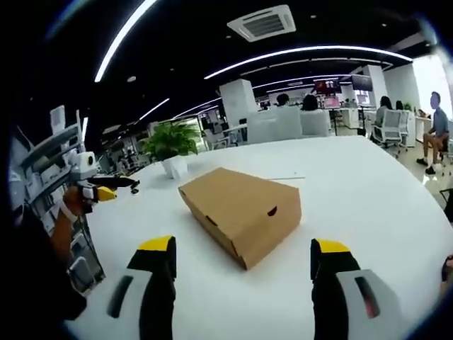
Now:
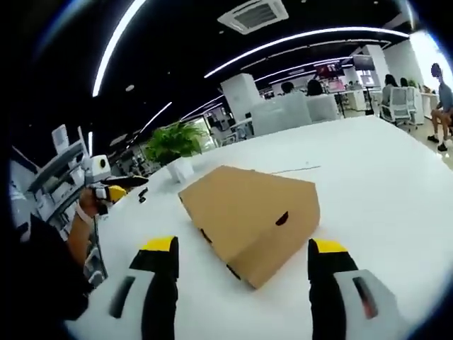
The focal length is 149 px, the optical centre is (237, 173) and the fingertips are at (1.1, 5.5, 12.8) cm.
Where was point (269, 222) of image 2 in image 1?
[262, 212]
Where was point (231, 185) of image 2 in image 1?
[230, 185]
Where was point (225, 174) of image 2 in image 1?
[224, 175]
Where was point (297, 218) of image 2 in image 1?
[283, 213]
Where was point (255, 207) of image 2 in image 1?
[251, 202]
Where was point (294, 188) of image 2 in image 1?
[281, 190]
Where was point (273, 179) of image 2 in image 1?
[266, 182]
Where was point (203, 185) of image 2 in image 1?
[204, 181]
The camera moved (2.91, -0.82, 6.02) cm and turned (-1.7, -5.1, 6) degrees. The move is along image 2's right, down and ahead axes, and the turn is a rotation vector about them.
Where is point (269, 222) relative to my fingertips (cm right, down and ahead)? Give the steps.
In image 1: (262, 212)
Lens distortion: too large to triangulate
Estimated depth ≈ 16.6 cm
Right of the camera ≈ 3.7 cm
Down from the camera ≈ 5.7 cm
Offset = (right, down, depth) − fingertips = (3.7, 5.7, 16.6) − (1.1, 5.5, 12.8) = (2.6, 0.2, 3.8) cm
Between the fingers? no
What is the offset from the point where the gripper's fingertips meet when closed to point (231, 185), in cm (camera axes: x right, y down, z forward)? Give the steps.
In image 1: (230, 185)
Lens distortion: too large to triangulate
Estimated depth ≈ 30.2 cm
Right of the camera = (x − centre x) × depth / focal length = (231 − 237) × 30.2 / 149 = -1.2 cm
Down from the camera = (y − centre y) × depth / focal length = (185 − 173) × 30.2 / 149 = 2.4 cm
Offset = (right, down, depth) − fingertips = (-1.2, 2.4, 30.2) − (1.1, 5.5, 12.8) = (-2.3, -3.1, 17.4) cm
Between the fingers? no
